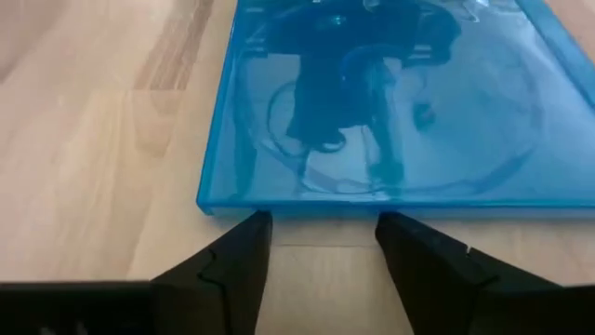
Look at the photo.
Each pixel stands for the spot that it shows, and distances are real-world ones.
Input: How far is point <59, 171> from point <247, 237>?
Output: About 3.8 in apart.
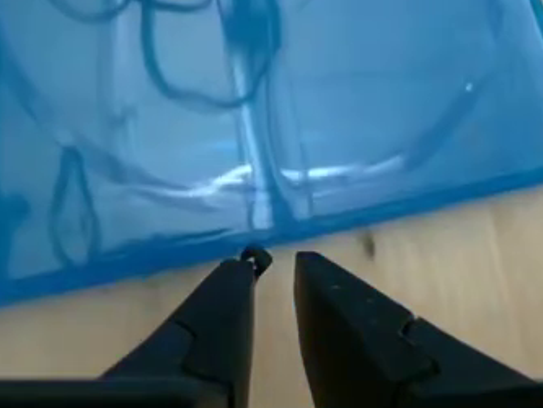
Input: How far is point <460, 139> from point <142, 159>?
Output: About 3.3 in apart.
